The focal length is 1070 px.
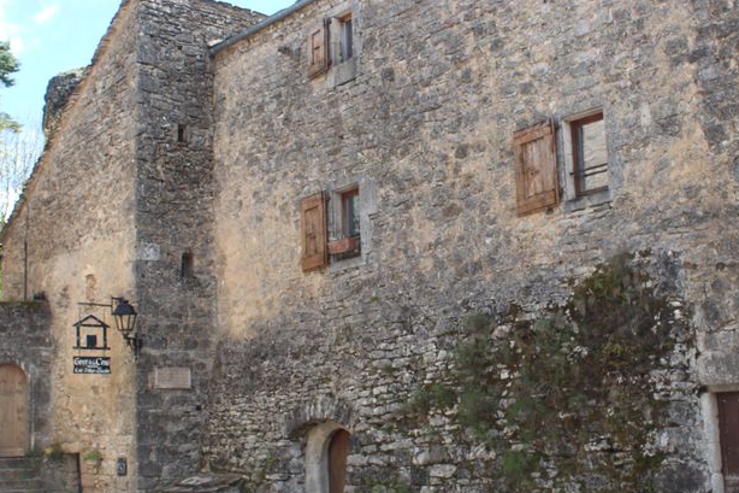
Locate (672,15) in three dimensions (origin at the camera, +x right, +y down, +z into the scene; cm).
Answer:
(265, -202, 922)

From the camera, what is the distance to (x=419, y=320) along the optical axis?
444 inches

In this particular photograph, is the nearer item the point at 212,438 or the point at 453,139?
the point at 453,139

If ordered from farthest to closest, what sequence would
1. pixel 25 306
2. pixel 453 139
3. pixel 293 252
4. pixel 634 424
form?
pixel 25 306
pixel 293 252
pixel 453 139
pixel 634 424

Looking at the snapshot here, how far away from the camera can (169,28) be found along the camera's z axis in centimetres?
1484

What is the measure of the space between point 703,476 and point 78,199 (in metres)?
10.3

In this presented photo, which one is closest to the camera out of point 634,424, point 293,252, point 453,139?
point 634,424

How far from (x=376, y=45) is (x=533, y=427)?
16.1ft

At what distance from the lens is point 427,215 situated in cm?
1131

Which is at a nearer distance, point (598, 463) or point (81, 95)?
point (598, 463)

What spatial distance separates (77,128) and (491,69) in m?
7.59

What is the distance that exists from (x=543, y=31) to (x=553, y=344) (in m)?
3.03

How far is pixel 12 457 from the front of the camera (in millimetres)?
15310

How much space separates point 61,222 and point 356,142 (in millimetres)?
5800

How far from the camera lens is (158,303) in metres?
14.0

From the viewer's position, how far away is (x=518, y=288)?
10.2 meters

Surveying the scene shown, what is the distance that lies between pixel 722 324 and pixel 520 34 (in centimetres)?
368

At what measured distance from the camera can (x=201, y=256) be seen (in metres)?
14.6

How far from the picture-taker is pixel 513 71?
1057 cm

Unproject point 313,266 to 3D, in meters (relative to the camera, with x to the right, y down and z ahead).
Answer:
(-0.65, 0.24, 12.76)

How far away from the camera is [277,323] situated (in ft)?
43.7

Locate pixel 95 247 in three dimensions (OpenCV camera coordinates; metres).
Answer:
(-3.73, 0.02, 15.04)

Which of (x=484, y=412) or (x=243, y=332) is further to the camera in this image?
(x=243, y=332)
